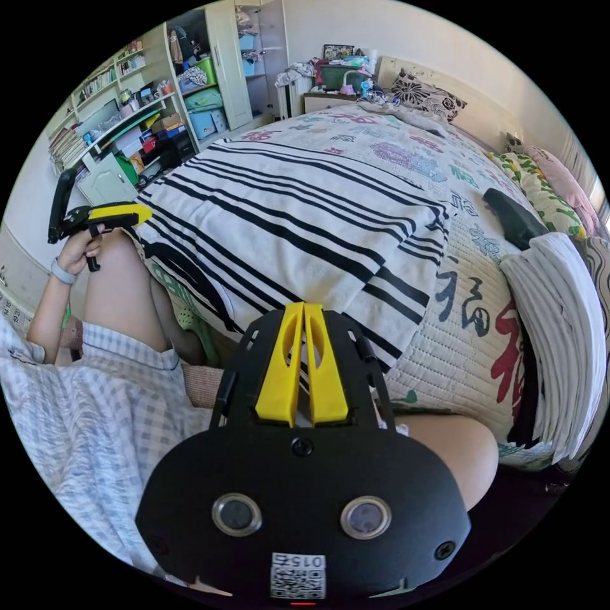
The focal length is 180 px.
how far away is point 347,291 from the camera in this shot
=> 159 mm
What's the camera depth reading for point 201,196?
=> 223 mm
What distance is point 274,269 from the camera at?
=> 175 mm
Who's farther from the camera here, point 236,365 or point 327,272?
=> Point 327,272
